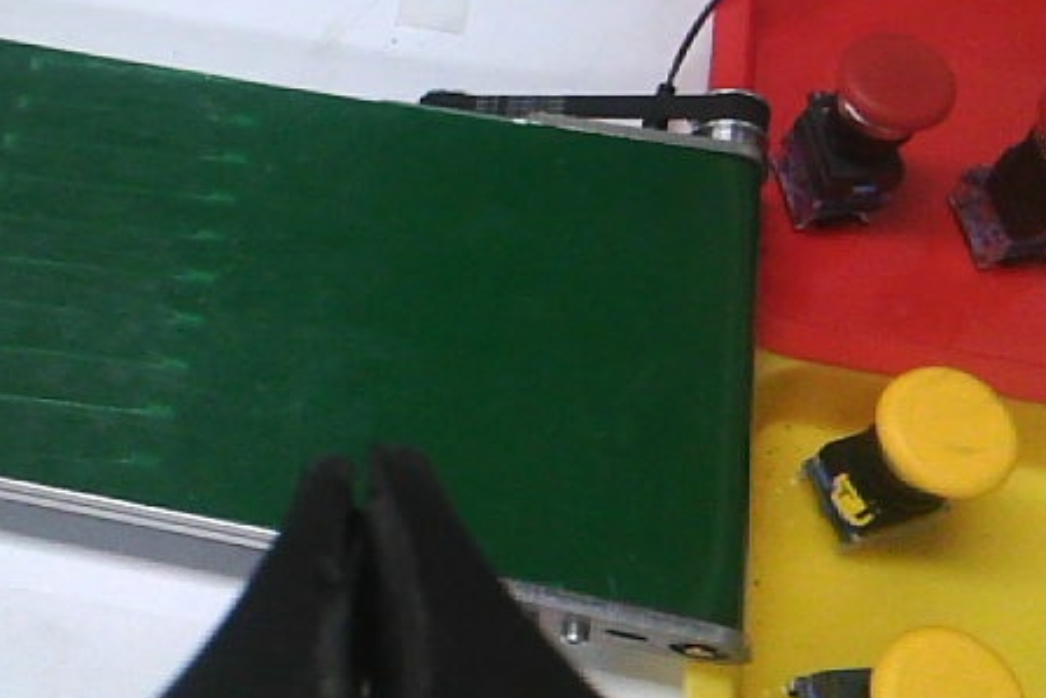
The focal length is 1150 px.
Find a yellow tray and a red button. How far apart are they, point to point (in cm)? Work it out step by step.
Yellow tray: pixel (1009, 566), depth ~ 37.4 cm
Red button: pixel (895, 82), depth ~ 37.2 cm
Difference in the image plane ~ 16.0 cm
Depth difference = 37.4 - 37.2 = 0.2 cm
Distance = sqrt(difference in the image plane**2 + depth difference**2) = sqrt(16.0**2 + 0.2**2) = 16.0 cm
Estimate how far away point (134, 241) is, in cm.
35.6
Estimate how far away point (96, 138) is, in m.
0.37
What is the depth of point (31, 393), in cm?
33.3
